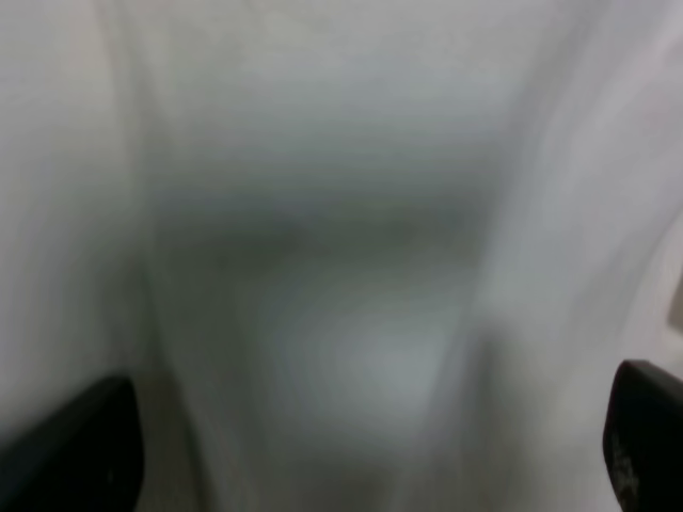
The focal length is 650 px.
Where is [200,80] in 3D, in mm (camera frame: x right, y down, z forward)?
(-27, -33, 119)

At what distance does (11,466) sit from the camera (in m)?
0.09

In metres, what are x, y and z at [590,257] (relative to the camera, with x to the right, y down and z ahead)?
(0.060, -0.001, 0.160)

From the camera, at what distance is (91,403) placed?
0.353 ft

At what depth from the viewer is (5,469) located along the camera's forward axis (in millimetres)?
89

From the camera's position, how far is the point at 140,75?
0.379 feet

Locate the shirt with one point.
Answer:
(342, 213)

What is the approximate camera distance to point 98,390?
0.369 feet

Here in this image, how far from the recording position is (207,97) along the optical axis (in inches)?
4.72

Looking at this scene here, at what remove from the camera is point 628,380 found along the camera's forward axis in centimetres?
11.5

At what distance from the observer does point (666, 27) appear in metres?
0.16
